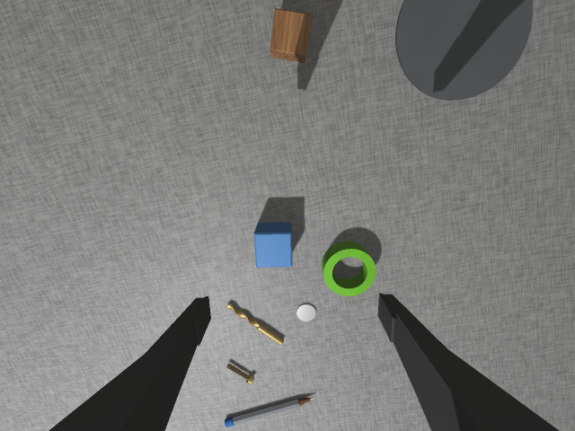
(1) Which is the closer of the two, the coaster @ <461, 44> or the bolt @ <242, 373>? Tell me briefly.
Solution: For the coaster @ <461, 44> versus the bolt @ <242, 373>, closer to the camera is the coaster.
(2) I want to know how far the pencil @ <266, 411> is from the camera. Tell me briefly.
Solution: Relative to the camera, the pencil @ <266, 411> sits at a depth of 13.3 in.
(3) In this image, is the cube @ <290, 35> over 14 in away from the camera?
Solution: no
